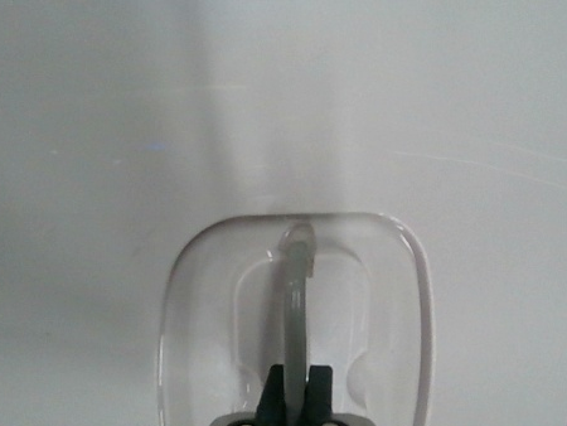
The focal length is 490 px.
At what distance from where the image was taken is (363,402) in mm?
177

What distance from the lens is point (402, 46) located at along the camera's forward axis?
0.599 ft

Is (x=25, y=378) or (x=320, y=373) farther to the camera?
(x=25, y=378)

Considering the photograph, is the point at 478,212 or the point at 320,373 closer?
the point at 320,373

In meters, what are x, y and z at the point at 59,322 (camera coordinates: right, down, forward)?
(-0.069, 0.034, 0.158)

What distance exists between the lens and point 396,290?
0.561ft

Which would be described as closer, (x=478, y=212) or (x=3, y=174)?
(x=3, y=174)

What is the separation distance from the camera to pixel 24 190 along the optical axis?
0.17 metres

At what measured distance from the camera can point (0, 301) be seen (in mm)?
175

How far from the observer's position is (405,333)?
0.17m

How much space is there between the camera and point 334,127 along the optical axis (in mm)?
160

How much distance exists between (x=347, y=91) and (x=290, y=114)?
0.068 ft

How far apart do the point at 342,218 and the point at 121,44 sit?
0.09 metres

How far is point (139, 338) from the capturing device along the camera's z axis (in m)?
0.16

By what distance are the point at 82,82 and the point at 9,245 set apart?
6.0 cm

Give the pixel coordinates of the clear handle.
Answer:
(297, 285)

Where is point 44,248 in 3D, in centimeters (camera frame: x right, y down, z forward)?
(-7.9, 1.2, 17.1)

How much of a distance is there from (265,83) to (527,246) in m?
0.13
